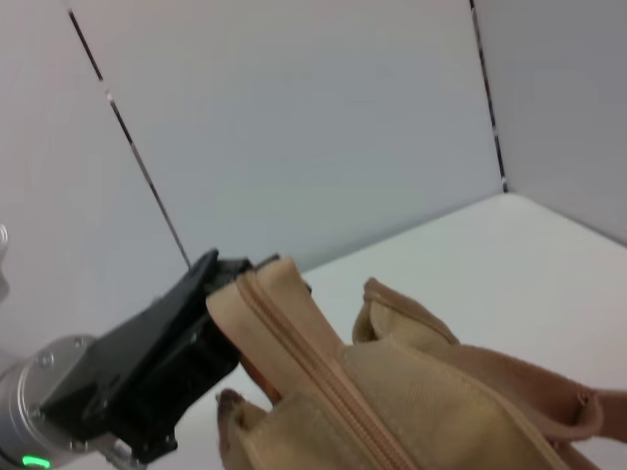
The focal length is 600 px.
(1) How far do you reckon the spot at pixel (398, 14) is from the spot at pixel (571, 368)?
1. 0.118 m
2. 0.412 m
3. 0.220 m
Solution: 2
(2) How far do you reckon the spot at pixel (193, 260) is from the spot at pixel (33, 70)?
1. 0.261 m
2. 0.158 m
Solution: 1
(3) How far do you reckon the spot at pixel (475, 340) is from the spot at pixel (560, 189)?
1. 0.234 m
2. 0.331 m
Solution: 1
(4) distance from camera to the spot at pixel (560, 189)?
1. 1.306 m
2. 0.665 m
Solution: 2
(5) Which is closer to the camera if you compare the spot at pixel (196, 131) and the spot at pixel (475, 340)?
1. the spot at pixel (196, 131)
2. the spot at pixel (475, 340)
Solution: 2
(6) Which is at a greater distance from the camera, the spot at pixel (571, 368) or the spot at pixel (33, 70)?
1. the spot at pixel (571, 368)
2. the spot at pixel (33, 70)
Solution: 2
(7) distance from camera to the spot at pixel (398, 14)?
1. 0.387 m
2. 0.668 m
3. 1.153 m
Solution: 2
